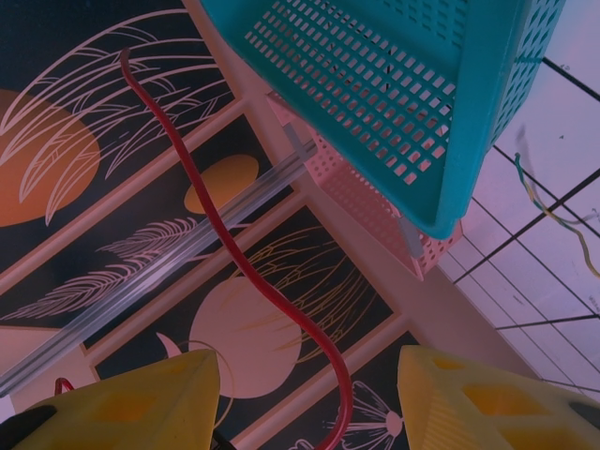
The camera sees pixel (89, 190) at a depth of 58.1 cm.
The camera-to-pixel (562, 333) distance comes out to 42.9 cm.
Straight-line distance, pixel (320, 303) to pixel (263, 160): 33.3 cm.
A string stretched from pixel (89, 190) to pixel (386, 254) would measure 56.7 cm.
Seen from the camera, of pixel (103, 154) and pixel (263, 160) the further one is pixel (263, 160).
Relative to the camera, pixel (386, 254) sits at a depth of 78.5 cm.
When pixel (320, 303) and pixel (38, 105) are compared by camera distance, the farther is pixel (320, 303).
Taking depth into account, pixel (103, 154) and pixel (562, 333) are 65.3 cm apart.
